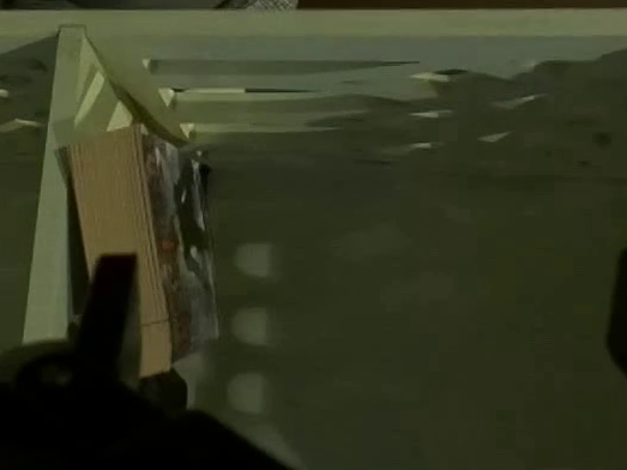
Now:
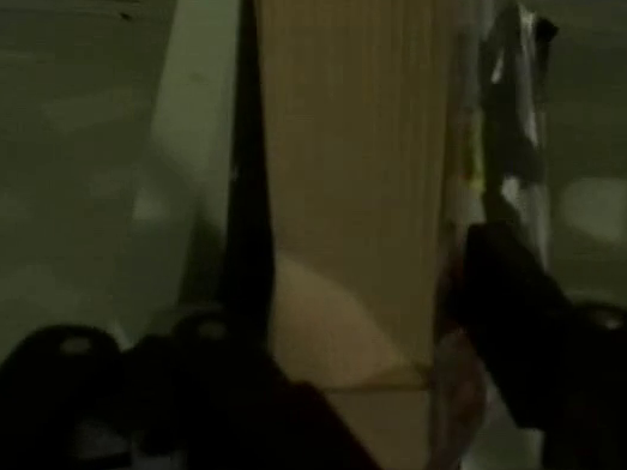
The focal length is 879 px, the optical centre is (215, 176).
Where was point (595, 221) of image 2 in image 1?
[253, 267]
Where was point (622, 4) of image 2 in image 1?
[248, 147]
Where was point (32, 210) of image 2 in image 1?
out of view
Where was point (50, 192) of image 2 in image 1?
out of view
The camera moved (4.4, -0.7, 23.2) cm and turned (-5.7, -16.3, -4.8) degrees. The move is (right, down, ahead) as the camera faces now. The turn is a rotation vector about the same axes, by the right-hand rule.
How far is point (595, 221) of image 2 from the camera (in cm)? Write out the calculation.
Match in image 1: (253, 267)
Lens distortion: small
Corrected for the turn = (253, 267) rotated by (5.7, 16.3, 4.8) degrees = (508, 195)
Shift in x = 508 - 595 = -87 px
Pixels from centre = 508 - 215 = 293 px
Depth = (focal length * move right - pixels from centre * move ahead) / shift = (879 * 4.4 - 293 * 23.2) / (-87) = (3867.6 - 6797.6) / (-87) = -2930 / (-87) = 33.7 cm
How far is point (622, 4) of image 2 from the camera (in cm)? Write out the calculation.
Match in image 1: (248, 147)
Lens distortion: small
Corrected for the turn = (248, 147) rotated by (5.7, 16.3, 4.8) degrees = (516, 68)
Shift in x = 516 - 622 = -106 px
Pixels from centre = 516 - 215 = 301 px
Depth = (focal length * move right - pixels from centre * move ahead) / shift = (879 * 4.4 - 301 * 23.2) / (-106) = (3867.6 - 6983.2) / (-106) = -3115.6 / (-106) = 29.4 cm
